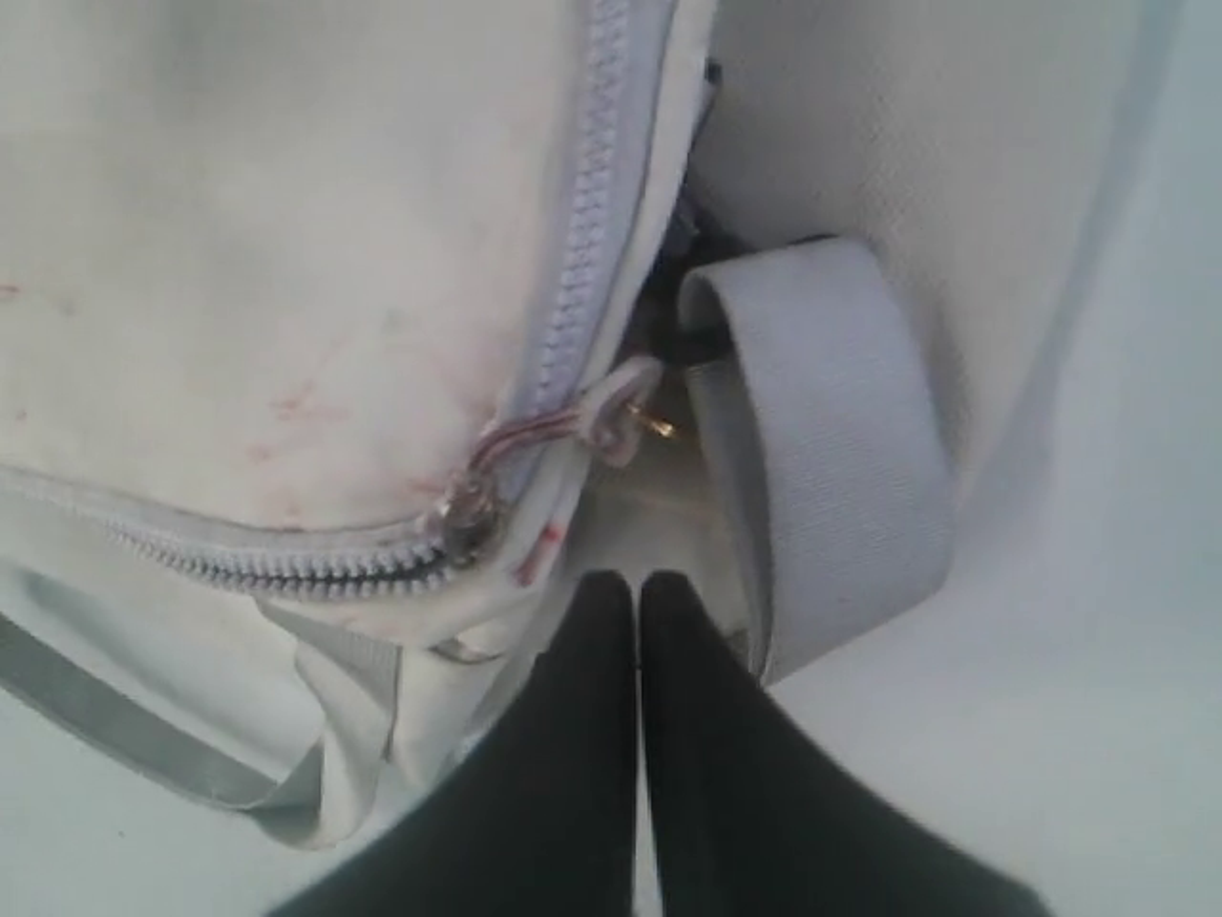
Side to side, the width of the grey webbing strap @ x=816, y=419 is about 44 millimetres.
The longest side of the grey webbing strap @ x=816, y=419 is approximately 77 millimetres.
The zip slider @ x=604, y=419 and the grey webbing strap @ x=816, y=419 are 39 millimetres apart.
